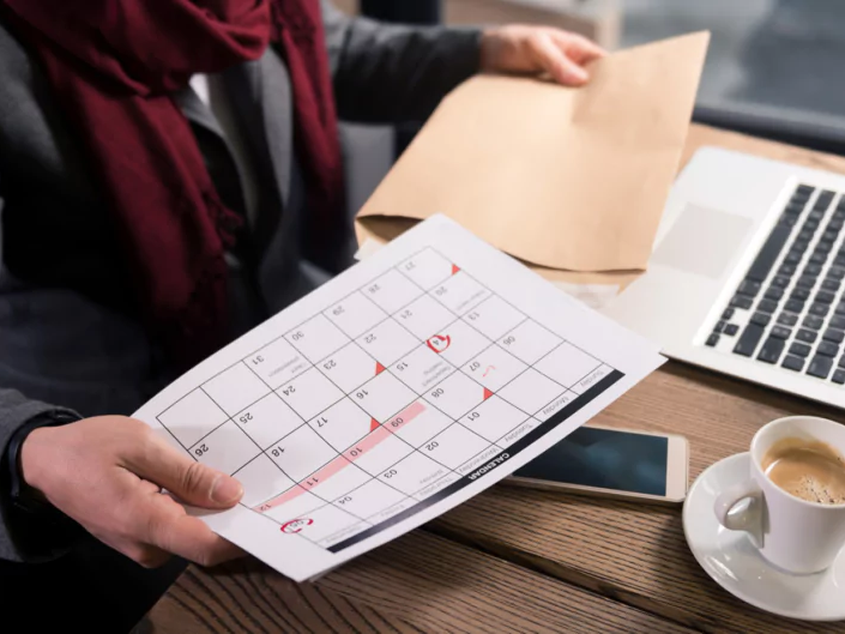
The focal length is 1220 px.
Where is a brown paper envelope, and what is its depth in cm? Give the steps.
Location: (554, 159)
Edge pixels: (357, 218), (689, 118)
Apparent size = sqrt((689 - 357)**2 + (218 - 118)**2) = 347 px
Physical size ~ 26.8 cm
Distance from the camera = focal length * physical size / apparent size = 1220 * 26.8 / 347 = 94.2 cm
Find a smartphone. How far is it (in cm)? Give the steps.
Location: (611, 466)
Edge pixels: (506, 478), (687, 466)
Apparent size = sqrt((687 - 506)**2 + (478 - 466)**2) = 181 px
Physical size ~ 11.3 cm
Distance from the camera = focal length * physical size / apparent size = 1220 * 11.3 / 181 = 76.2 cm
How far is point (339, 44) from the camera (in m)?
1.203
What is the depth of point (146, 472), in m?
0.695
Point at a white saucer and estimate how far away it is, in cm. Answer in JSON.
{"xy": [790, 592], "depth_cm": 68.8}
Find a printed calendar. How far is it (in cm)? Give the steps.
Location: (392, 397)
Edge pixels: (197, 459), (598, 315)
Apparent size = sqrt((598 - 197)**2 + (459 - 315)**2) = 426 px
Physical size ~ 26.2 cm
Distance from the camera = focal length * physical size / apparent size = 1220 * 26.2 / 426 = 75.0 cm
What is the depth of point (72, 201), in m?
0.934
